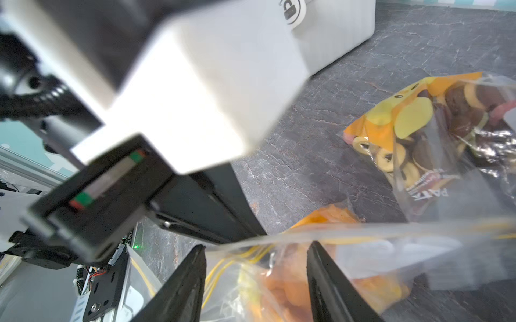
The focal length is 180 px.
For alignment with the ziploc bag at column 436, row 136, the direction of travel is right.
The approach-axis offset between the TCP and the ziploc bag at column 436, row 136 is 81mm.
